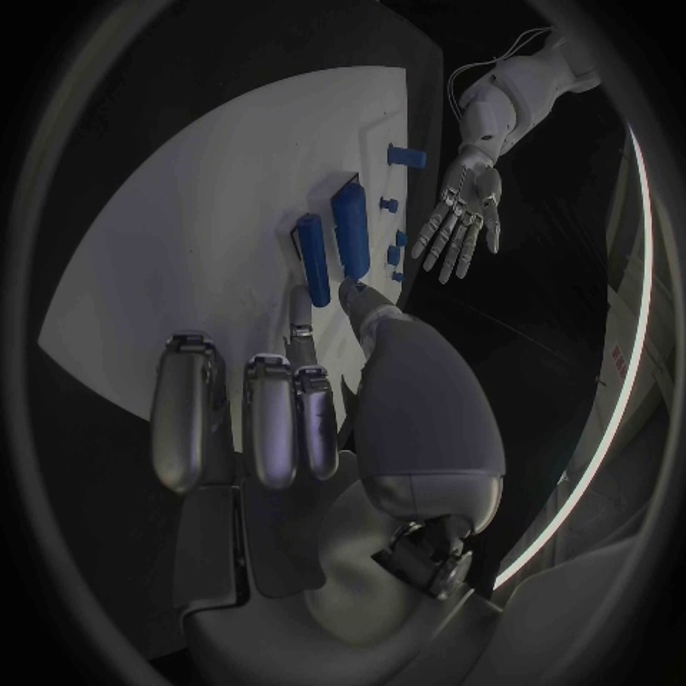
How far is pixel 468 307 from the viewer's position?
24.90 inches

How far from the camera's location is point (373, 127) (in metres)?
0.15

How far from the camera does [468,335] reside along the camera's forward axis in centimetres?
61.1

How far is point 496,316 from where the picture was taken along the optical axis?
1.941ft

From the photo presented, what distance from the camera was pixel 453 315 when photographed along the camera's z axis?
640mm

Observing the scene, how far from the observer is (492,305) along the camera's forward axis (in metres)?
0.59

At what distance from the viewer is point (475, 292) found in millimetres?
616
